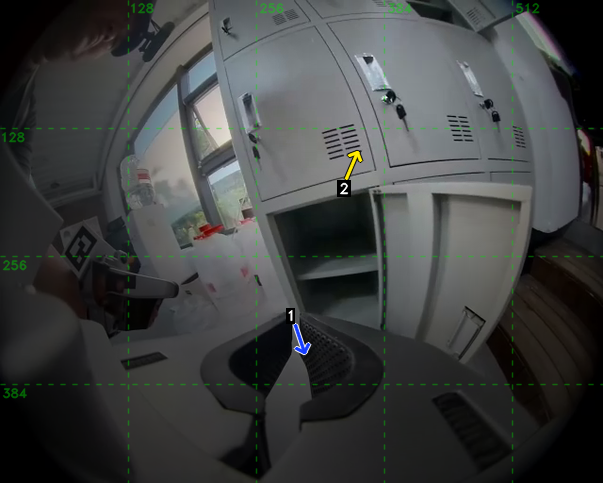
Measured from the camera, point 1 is 95 mm away.
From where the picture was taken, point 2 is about 240 mm away.
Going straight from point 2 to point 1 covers 318 mm.
